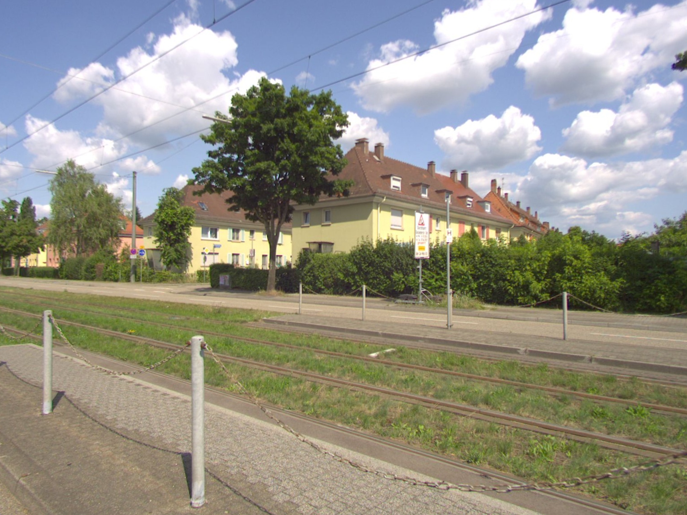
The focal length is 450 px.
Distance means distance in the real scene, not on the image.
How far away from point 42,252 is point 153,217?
1290 inches

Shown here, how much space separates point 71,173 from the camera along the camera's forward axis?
5736cm

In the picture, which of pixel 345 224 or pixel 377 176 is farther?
pixel 377 176

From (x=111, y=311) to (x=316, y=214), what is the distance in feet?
64.7

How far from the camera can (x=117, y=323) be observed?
39.6 ft

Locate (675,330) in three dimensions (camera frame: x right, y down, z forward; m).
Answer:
(9.50, 2.03, 13.75)

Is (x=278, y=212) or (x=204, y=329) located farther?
(x=278, y=212)

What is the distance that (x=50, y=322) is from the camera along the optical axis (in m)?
12.7

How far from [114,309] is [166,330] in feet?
25.3

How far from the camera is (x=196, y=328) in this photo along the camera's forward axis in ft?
38.6

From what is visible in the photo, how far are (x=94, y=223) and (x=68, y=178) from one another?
682 centimetres

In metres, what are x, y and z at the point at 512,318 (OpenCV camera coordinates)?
(5.94, 2.08, 16.40)

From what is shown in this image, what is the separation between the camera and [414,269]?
22.9 metres

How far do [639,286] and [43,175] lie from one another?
136 feet

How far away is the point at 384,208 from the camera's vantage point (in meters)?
32.2

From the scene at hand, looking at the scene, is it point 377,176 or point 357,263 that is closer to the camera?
point 357,263

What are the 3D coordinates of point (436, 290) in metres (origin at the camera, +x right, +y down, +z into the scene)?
(4.46, 1.53, 22.17)

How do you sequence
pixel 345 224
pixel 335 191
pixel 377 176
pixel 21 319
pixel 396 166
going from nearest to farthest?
pixel 21 319 → pixel 335 191 → pixel 345 224 → pixel 377 176 → pixel 396 166

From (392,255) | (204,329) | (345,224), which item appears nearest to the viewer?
(204,329)

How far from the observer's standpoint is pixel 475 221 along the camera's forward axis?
4314 cm

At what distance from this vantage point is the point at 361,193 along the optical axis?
3153 cm

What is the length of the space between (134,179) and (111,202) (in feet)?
62.8

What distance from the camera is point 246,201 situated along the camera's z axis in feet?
83.0
